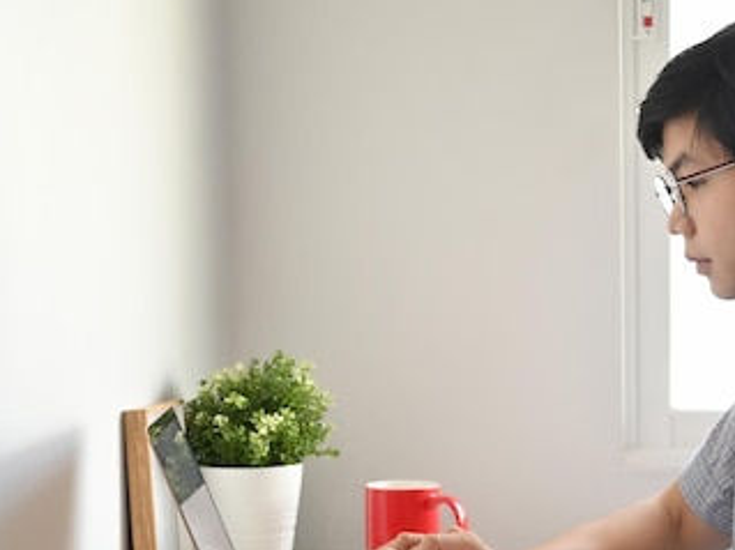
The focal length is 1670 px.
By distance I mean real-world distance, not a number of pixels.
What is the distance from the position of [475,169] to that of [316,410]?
48cm

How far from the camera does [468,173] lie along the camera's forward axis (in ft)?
7.96

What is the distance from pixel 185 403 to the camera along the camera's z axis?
2139 millimetres

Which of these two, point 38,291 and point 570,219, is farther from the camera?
point 570,219

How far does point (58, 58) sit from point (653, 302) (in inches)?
39.3

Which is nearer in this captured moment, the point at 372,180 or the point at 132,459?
the point at 132,459

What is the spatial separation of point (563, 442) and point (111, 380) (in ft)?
2.39

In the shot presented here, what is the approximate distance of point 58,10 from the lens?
185 centimetres

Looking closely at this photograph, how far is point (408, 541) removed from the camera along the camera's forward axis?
71.7 inches

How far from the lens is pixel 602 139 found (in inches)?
93.8

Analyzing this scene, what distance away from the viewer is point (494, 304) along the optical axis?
7.93 ft

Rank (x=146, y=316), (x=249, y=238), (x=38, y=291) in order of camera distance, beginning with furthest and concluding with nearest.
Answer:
(x=249, y=238)
(x=146, y=316)
(x=38, y=291)

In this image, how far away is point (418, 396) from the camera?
2.44m

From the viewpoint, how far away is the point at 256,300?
2491 mm

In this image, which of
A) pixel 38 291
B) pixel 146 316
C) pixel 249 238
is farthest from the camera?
pixel 249 238

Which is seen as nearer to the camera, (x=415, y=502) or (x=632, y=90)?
(x=415, y=502)

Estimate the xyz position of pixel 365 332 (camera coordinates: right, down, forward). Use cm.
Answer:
(0, 8, 245)

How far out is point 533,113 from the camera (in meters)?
2.40

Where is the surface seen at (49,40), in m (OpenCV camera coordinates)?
(-0.34, -0.25, 1.82)

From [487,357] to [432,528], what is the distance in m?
0.42

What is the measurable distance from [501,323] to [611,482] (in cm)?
28

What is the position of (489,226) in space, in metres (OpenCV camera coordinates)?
(0.18, -0.07, 2.42)

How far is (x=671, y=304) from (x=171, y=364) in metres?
0.75
